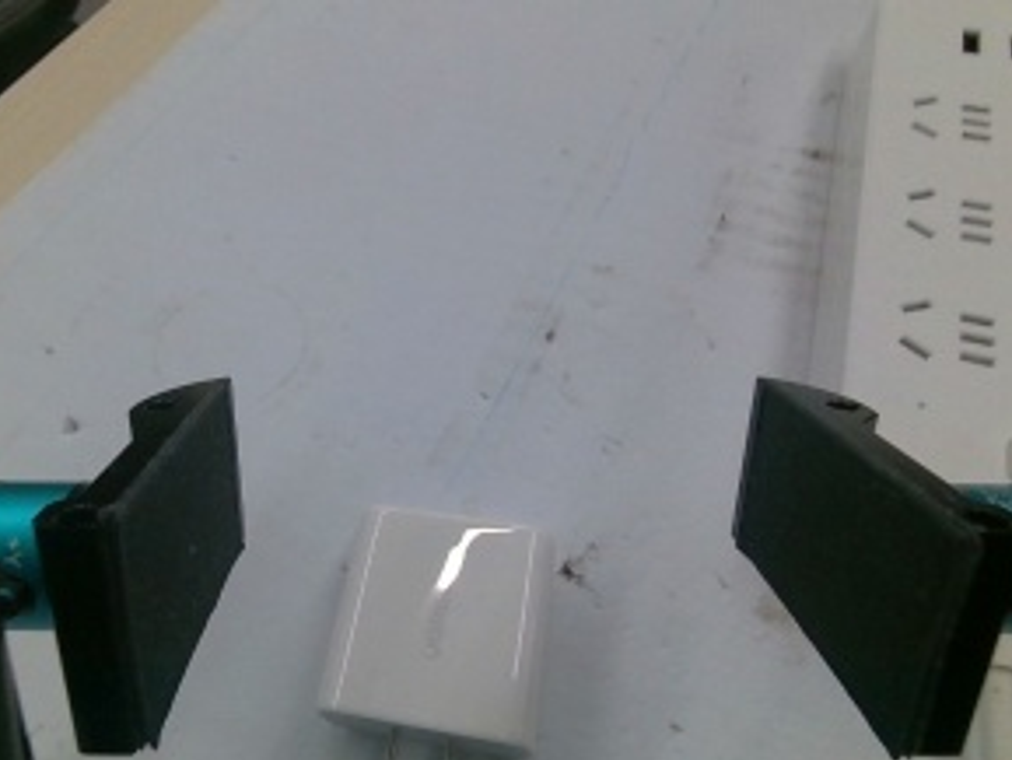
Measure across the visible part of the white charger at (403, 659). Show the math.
True size ≈ 4.6 cm
Edges: (329, 651), (538, 675)
Apparent size = √((538 - 329)² + (675 - 651)²) = 210 px
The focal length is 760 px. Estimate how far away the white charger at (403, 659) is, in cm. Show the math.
Depth = focal length × true size / apparent size = 760 × 4.6 / 210 = 16.6 cm
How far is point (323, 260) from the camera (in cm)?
26.0
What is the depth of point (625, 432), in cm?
21.8
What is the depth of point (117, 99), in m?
0.32
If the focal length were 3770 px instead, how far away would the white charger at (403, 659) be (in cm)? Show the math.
Depth = focal length × true size / apparent size = 3770 × 4.6 / 210 = 82.6 cm
